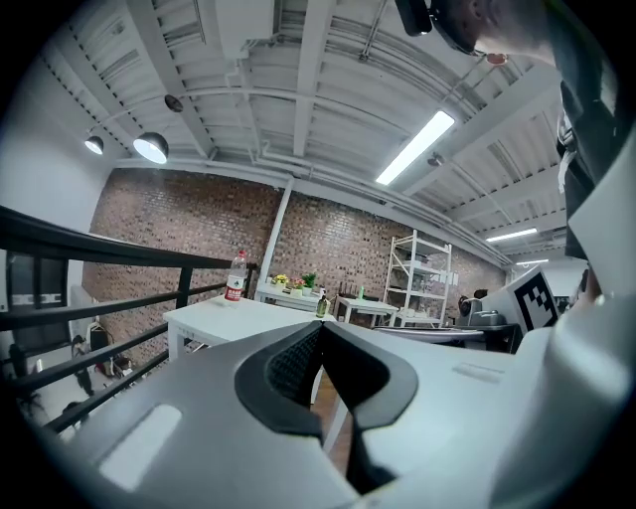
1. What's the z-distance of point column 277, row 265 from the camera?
About 265 cm
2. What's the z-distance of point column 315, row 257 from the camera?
About 281 cm
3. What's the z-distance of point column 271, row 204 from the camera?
About 281 cm
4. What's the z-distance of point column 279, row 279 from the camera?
About 200 cm
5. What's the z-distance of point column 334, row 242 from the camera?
About 291 cm
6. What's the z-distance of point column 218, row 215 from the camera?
About 260 cm
